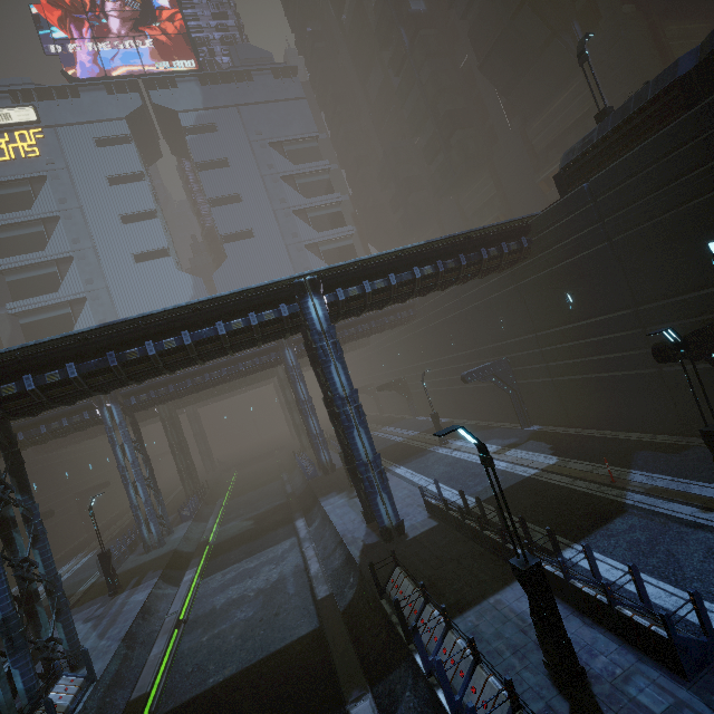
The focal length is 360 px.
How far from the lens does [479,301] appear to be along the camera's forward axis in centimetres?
2522

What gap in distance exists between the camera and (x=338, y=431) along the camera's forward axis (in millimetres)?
17938

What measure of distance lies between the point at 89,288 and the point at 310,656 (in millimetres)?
54952

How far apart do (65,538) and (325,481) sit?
31484 mm

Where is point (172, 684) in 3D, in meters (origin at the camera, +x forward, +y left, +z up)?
(13.02, 6.73, -11.94)

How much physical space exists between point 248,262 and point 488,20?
40.0 m

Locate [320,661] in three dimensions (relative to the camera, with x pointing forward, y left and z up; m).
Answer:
(11.66, 1.18, -9.93)

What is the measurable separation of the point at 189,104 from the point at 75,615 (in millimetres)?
65852

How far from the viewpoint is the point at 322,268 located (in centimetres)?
1535

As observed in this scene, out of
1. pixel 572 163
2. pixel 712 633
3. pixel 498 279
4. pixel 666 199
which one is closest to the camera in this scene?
pixel 712 633

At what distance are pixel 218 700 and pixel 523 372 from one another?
21756 millimetres

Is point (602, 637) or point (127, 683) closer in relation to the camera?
point (602, 637)

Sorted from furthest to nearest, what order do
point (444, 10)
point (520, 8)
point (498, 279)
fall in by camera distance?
point (444, 10), point (520, 8), point (498, 279)

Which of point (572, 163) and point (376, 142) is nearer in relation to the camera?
point (572, 163)

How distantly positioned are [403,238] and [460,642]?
5343 cm

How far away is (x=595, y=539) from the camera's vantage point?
439 inches

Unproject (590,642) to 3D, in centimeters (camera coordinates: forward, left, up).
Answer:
(797, -522, -636)

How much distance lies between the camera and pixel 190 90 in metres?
56.3

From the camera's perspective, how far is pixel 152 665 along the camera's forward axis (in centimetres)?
1330

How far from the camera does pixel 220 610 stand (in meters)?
16.8

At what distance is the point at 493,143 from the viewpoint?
38438mm

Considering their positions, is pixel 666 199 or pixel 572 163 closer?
pixel 666 199

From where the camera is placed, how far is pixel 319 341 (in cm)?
1548
